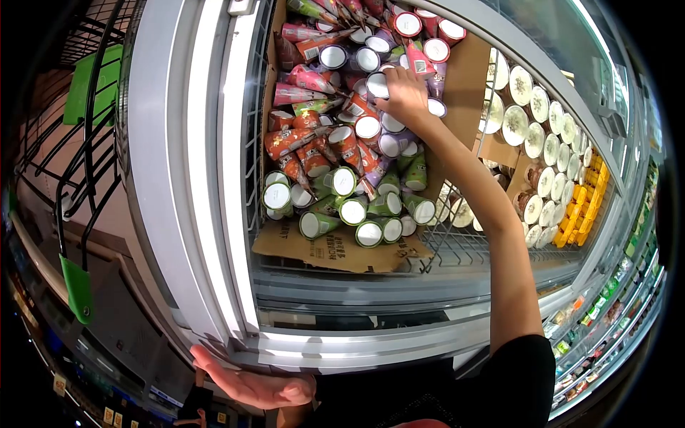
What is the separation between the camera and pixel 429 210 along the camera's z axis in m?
0.450

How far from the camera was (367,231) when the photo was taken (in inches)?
18.60

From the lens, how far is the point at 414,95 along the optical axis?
30.8cm

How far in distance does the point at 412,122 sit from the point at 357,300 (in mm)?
339

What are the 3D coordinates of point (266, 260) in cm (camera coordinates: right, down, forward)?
(-14.1, 9.2, 40.8)

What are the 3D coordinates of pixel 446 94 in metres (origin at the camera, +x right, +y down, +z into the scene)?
(0.243, -0.269, 0.398)

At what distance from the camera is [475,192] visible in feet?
0.865

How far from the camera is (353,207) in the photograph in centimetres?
47.2

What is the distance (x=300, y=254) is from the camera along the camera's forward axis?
1.322 ft

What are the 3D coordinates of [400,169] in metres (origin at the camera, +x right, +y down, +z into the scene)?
(0.163, -0.116, 0.558)

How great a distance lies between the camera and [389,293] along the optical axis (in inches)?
16.56

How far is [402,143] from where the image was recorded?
0.435 meters

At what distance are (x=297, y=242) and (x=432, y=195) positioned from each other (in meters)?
0.318

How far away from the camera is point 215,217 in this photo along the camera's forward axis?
0.126 metres

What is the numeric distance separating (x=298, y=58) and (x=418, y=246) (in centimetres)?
51.7

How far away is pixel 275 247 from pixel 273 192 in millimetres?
107
